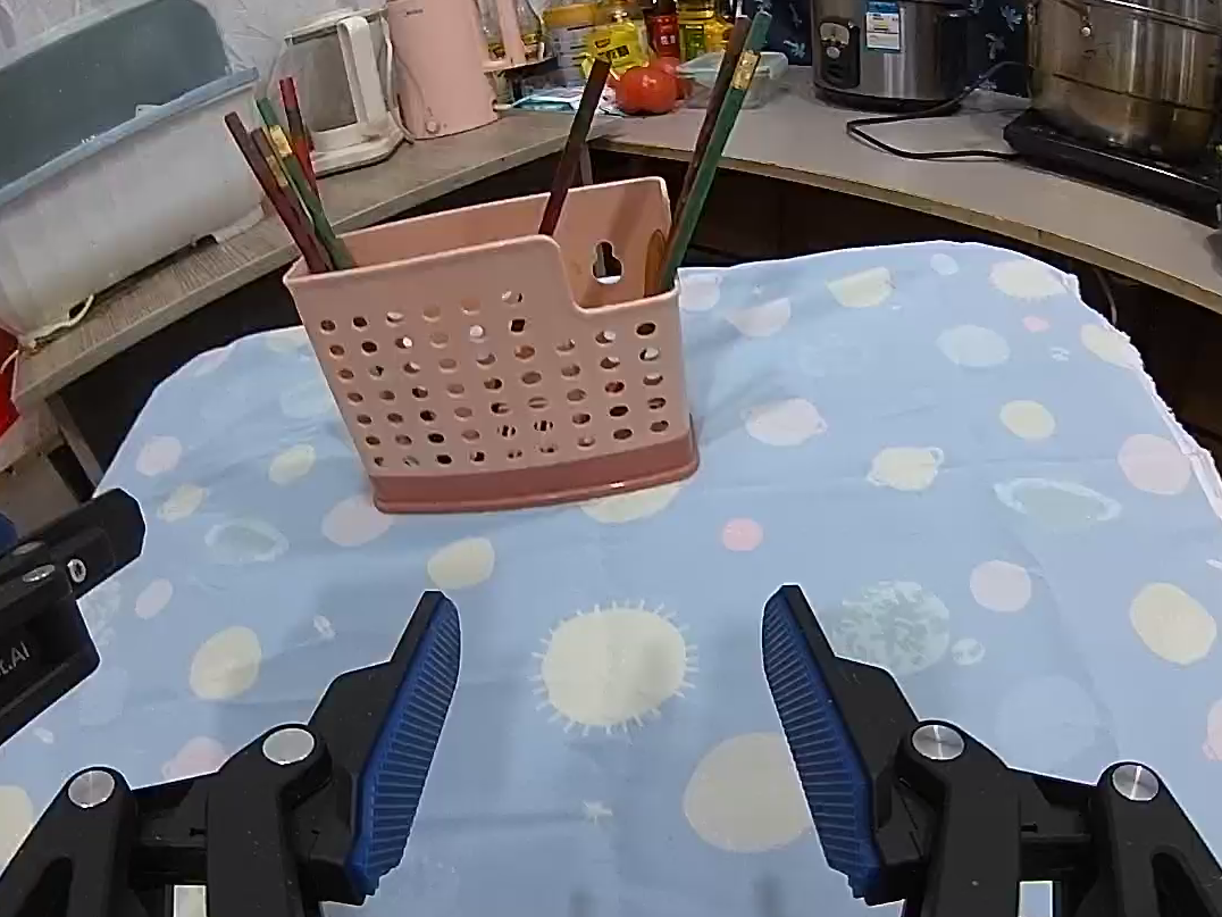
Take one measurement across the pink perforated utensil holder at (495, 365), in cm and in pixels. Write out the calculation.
Physical span ≈ 16.1 cm
Edge pixels: (470, 207), (520, 506)
Apparent span = √((520 − 470)² + (506 − 207)²) = 303 px
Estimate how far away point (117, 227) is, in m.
0.603
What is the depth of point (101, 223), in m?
0.585
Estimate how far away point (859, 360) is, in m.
0.426
